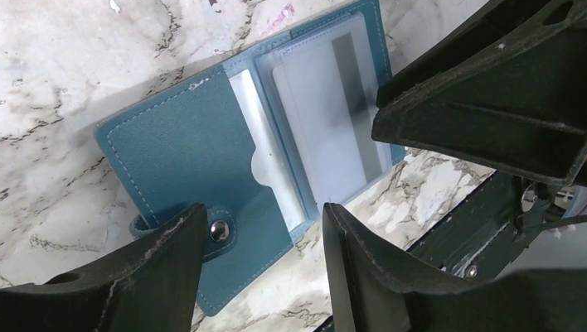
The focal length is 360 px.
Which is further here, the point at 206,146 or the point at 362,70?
the point at 362,70

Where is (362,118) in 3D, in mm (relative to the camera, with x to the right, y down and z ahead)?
(38, -26, 198)

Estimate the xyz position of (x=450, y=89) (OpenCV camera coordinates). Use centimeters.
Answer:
(6.4, -3.1, 14.8)

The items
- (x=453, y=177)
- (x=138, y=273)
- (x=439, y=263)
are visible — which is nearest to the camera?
(x=138, y=273)

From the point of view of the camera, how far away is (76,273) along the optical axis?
7.5 cm

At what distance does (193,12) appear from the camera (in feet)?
0.485

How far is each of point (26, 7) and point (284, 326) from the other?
208 millimetres

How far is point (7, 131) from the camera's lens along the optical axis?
122 millimetres

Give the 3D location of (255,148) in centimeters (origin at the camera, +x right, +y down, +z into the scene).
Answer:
(-1.7, -0.8, 16.4)

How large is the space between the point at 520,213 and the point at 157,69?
1.221 ft

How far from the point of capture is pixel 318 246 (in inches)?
8.86

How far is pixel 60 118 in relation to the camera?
131 millimetres

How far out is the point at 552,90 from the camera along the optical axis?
5.40 inches

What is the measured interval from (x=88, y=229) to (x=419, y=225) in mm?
228

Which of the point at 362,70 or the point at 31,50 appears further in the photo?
the point at 362,70

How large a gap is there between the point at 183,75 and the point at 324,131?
74 millimetres

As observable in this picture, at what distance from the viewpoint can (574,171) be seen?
0.465ft

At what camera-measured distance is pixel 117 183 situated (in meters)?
0.148

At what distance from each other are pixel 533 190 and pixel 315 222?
270 mm

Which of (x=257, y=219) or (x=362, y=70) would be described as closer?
(x=257, y=219)

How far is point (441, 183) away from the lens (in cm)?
28.4

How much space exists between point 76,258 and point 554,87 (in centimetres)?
20.1

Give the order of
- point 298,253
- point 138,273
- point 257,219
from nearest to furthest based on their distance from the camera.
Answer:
point 138,273 < point 257,219 < point 298,253
